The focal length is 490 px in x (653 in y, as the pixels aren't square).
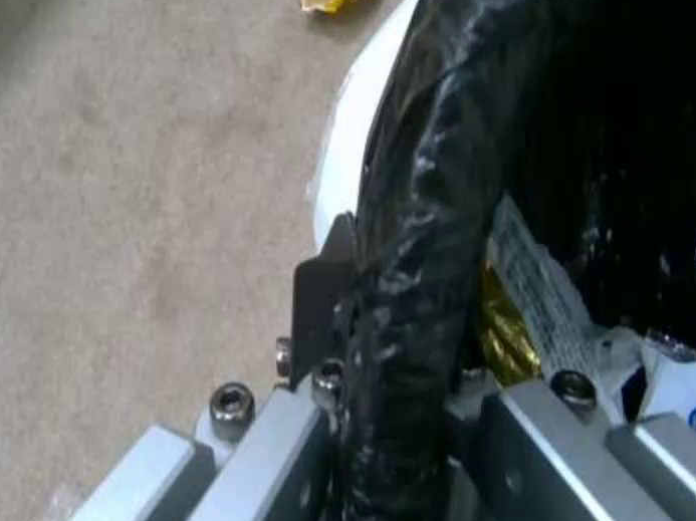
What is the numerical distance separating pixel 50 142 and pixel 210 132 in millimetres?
182

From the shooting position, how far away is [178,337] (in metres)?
0.443

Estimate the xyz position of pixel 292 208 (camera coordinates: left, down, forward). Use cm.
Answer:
(5.5, -3.9, 48.5)

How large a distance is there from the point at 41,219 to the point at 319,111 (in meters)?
0.305

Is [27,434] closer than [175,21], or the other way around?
[27,434]

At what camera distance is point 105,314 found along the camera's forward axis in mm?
450

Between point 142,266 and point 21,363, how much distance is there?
13.0cm

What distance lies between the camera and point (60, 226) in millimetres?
479

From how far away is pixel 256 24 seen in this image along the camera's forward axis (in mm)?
563

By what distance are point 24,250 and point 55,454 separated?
168 mm

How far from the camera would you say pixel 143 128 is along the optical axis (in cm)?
51.8

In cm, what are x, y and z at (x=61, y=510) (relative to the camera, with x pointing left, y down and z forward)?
(24.1, 15.9, 39.0)

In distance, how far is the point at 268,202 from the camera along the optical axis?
488 millimetres

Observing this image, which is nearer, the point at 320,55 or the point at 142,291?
the point at 142,291

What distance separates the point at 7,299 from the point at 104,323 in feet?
0.352

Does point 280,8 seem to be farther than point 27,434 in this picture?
Yes

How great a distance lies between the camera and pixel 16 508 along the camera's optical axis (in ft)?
1.284

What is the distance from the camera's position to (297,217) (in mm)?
481

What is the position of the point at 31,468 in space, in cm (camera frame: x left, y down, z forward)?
(27.7, 13.7, 40.2)

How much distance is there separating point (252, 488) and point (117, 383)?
400mm

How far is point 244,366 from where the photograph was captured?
1.415 ft
